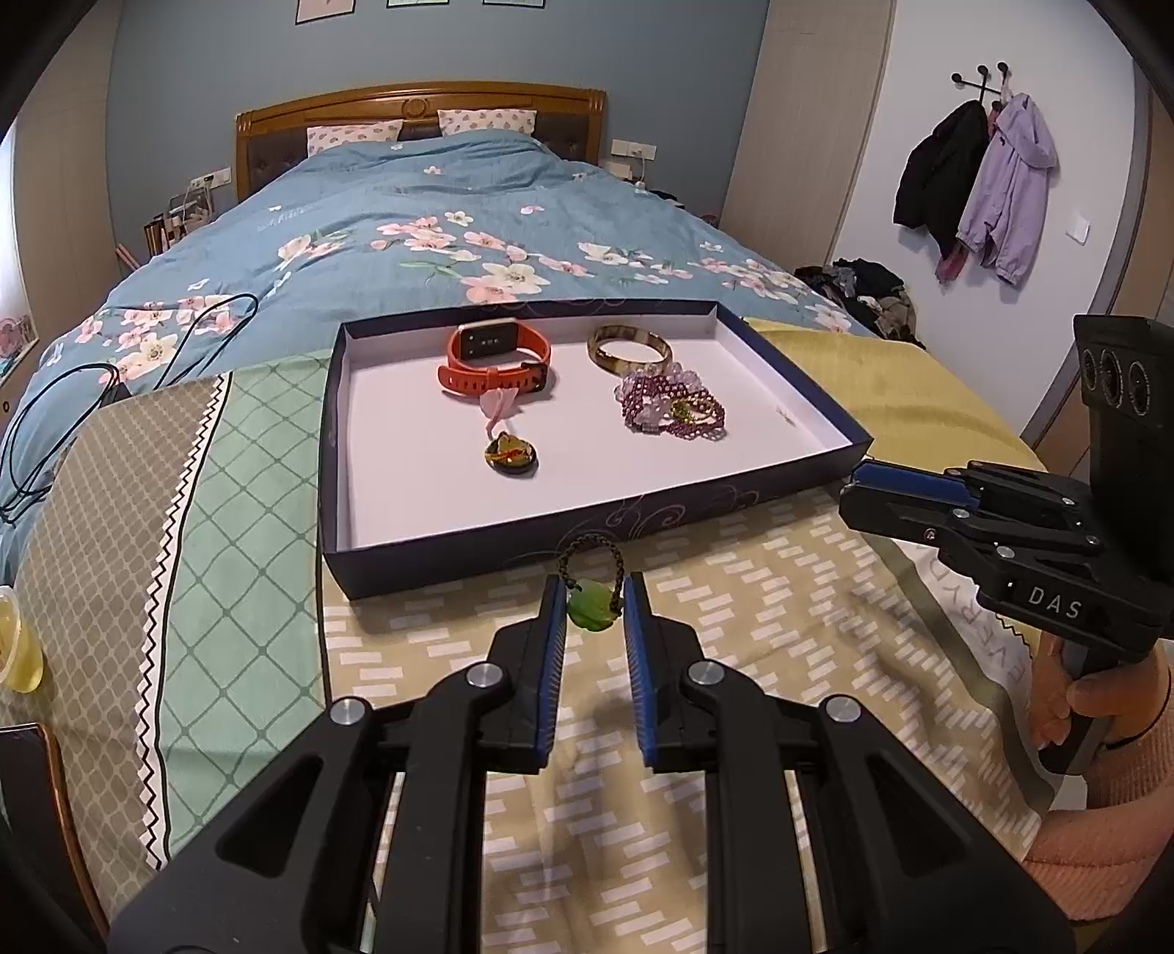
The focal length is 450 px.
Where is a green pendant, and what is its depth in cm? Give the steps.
Position in the image: (588, 604)
Edge pixels: (592, 580), (592, 631)
Apparent span = 631 - 580 = 51 px
Real span ≈ 1.5 cm
Distance = focal length · real span / apparent span = 450 · 1.5 / 51 = 13.2 cm
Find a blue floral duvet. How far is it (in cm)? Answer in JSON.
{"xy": [483, 216], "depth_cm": 81.8}
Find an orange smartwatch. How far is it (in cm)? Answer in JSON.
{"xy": [499, 336], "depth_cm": 28.3}
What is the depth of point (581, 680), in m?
0.152
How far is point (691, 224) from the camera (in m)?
1.097
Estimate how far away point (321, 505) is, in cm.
14.9
